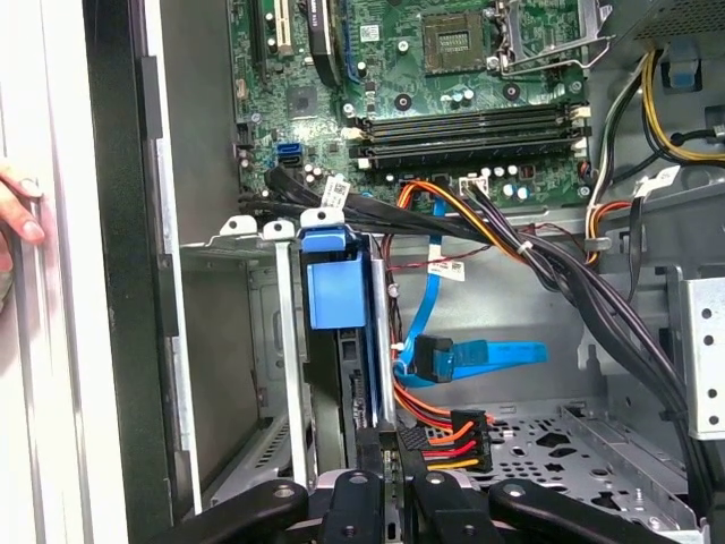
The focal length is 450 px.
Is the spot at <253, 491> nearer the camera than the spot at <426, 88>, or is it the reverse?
Should be the spot at <253, 491>.
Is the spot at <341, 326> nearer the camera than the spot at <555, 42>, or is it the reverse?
Should be the spot at <341, 326>.
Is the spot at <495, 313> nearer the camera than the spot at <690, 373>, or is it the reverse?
Should be the spot at <690, 373>.
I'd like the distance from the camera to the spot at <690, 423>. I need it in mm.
I'd say 171 millimeters.
